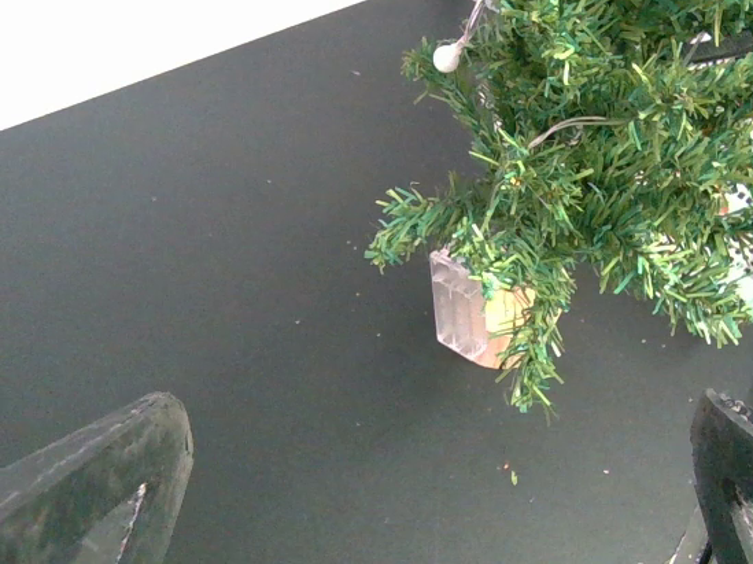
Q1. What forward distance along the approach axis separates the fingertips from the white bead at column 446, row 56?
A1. about 9.8 in

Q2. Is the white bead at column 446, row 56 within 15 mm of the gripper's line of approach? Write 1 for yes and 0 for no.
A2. 0

